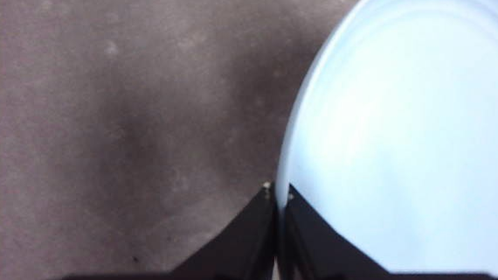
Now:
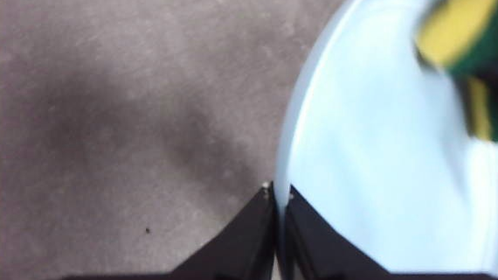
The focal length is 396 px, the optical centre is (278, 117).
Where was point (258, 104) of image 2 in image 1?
hidden
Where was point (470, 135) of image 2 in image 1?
out of view
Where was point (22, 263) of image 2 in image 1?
[206, 187]
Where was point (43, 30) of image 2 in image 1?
[213, 24]
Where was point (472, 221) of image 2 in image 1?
out of view
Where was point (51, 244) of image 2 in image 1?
[225, 176]
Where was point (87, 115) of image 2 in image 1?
[246, 86]
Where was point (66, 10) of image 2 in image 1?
[228, 9]
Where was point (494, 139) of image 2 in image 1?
out of view
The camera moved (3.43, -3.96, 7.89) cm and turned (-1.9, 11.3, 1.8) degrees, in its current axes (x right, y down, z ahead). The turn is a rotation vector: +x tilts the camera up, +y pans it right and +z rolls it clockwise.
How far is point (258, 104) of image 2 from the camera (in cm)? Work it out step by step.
Match in image 1: hidden, so can't triangulate
Depth ≈ 35.2 cm
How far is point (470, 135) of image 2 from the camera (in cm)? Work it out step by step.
Match in image 1: out of view, so can't triangulate
Depth ≈ 20.6 cm
